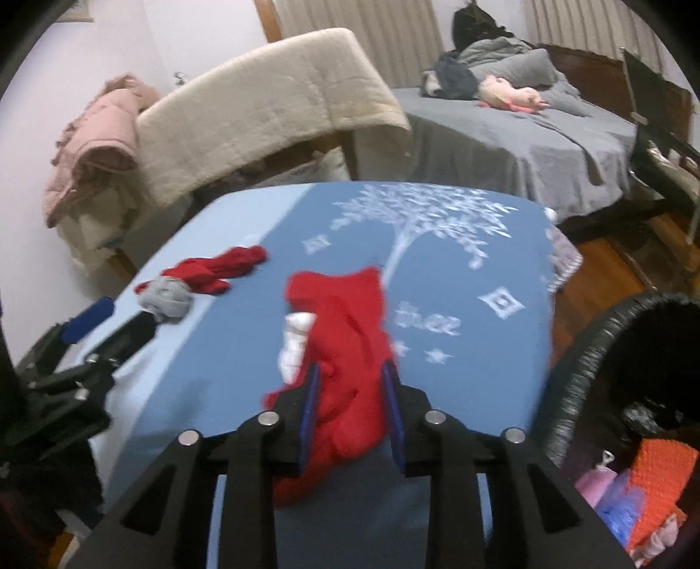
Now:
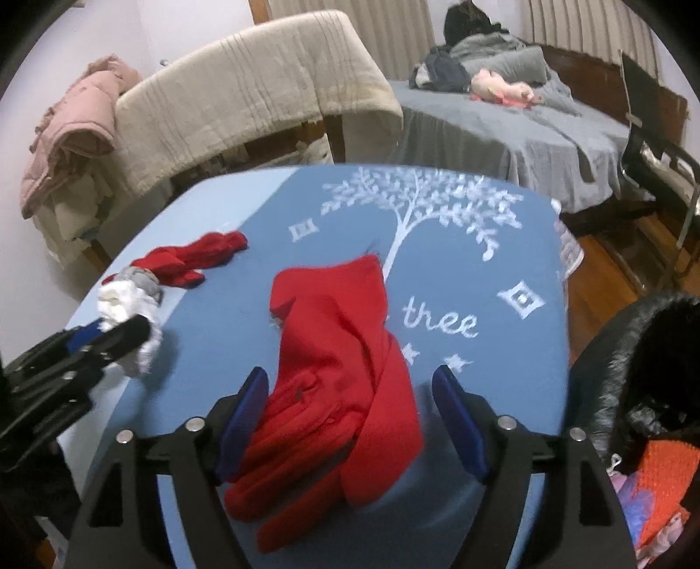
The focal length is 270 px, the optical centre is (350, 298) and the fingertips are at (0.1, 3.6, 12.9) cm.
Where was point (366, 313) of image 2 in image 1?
[367, 315]
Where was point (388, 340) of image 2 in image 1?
[382, 338]
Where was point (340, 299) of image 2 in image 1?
[347, 303]
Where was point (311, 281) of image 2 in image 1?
[323, 288]
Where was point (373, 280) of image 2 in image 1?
[373, 288]
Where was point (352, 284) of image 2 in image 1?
[357, 291]
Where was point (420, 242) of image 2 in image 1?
[418, 253]
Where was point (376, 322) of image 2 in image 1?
[374, 323]
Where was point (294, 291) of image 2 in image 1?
[307, 297]
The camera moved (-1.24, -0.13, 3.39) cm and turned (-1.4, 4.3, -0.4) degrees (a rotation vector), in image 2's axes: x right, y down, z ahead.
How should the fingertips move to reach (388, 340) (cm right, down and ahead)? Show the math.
In image 1: (382, 338)
Lens distortion: small
With the camera's turn undone = (382, 338) rotated by (1.4, -4.3, 0.4) degrees = (361, 331)
Shift in x = 361 - 388 = -27 px
Pixels from centre = 361 - 350 = 11 px
Depth = (focal length * move right - pixels from centre * move ahead) / shift = (270 * (-1.24) - 11 * 3.39) / (-27) = (-334.8 - 37.29) / (-27) = -372.09 / (-27) = 13.8 cm
Right of the camera = (x - centre x) * depth / focal length = (388 - 350) * 13.8 / 270 = 1.9 cm
Down from the camera = (y - centre y) * depth / focal length = (340 - 298) * 13.8 / 270 = 2.1 cm
From the fingertips = (right, down, depth) - fingertips = (1.9, 2.1, 13.8) - (0.1, 3.6, 12.9) = (1.8, -1.5, 0.9) cm
Is that point where the fingertips would close? maybe
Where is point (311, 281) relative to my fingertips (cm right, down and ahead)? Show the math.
In image 1: (323, 288)
Lens distortion: too large to triangulate
Depth ≈ 17.1 cm
Right of the camera = (x - centre x) * depth / focal length = (311 - 350) * 17.1 / 270 = -2.5 cm
Down from the camera = (y - centre y) * depth / focal length = (281 - 298) * 17.1 / 270 = -1.1 cm
From the fingertips = (right, down, depth) - fingertips = (-2.5, -1.1, 17.1) - (0.1, 3.6, 12.9) = (-2.6, -4.7, 4.2) cm
Is that point where the fingertips would close? no
